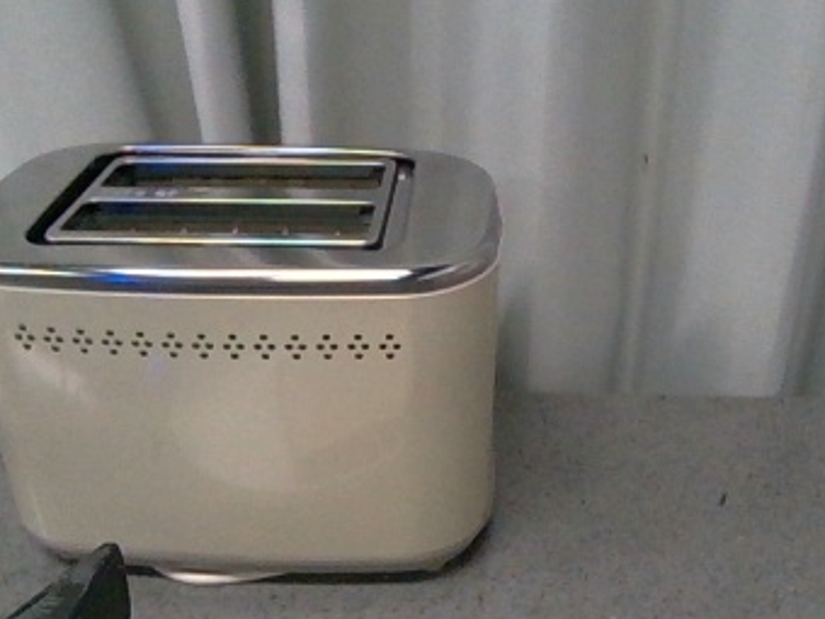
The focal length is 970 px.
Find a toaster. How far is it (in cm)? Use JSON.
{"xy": [234, 343], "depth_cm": 41.5}
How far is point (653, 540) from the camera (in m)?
0.528
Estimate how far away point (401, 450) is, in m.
0.446
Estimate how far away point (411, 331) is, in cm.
41.2
